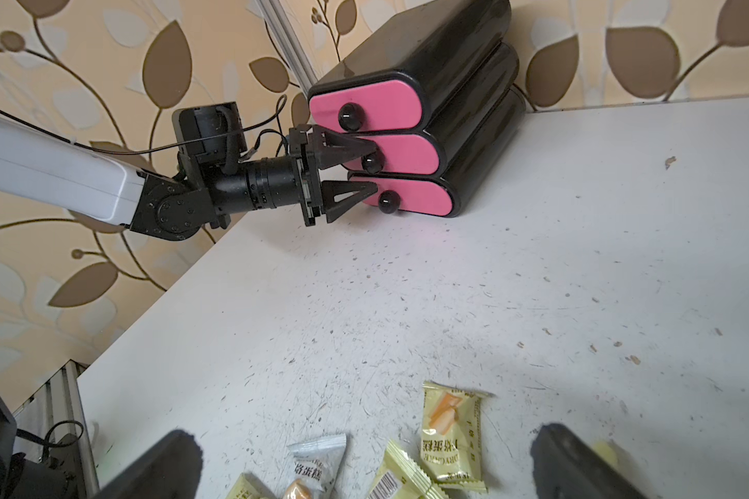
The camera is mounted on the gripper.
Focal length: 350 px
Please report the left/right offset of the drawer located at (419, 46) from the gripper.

Should be 6.2 cm to the right.

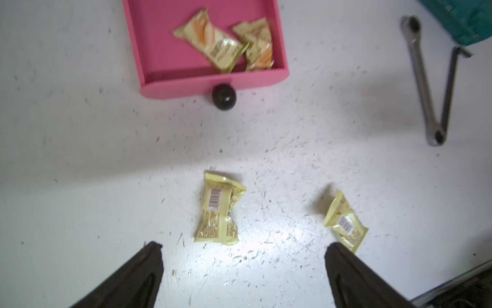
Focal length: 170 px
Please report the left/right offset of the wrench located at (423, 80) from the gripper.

Should be 33.3 cm to the right.

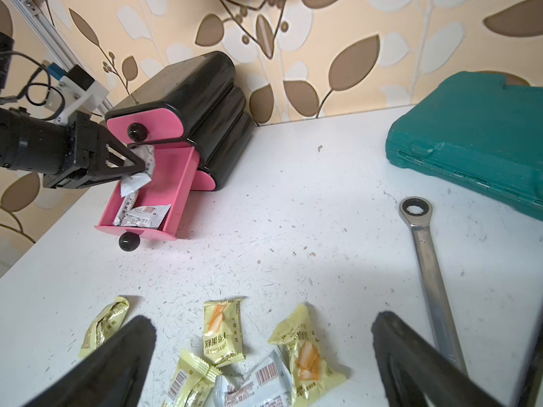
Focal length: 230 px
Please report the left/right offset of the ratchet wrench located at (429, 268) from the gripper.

Should be 18.6 cm to the right.

